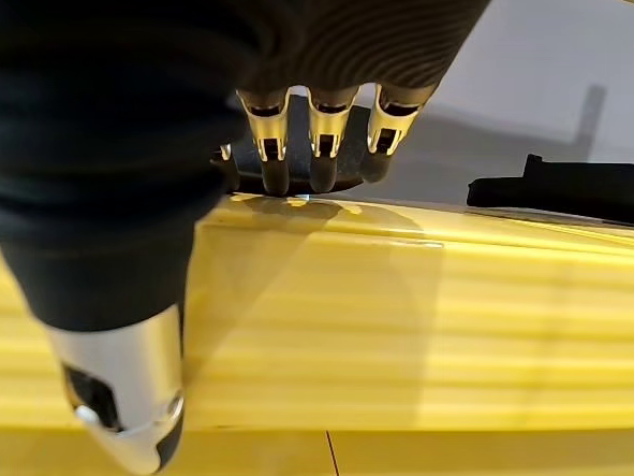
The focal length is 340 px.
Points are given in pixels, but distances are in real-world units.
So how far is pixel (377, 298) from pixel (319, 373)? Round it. ~3cm
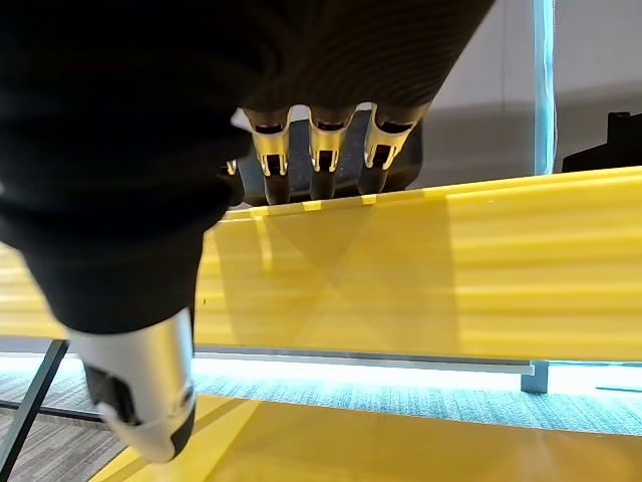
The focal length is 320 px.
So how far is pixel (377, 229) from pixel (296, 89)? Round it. ~5cm
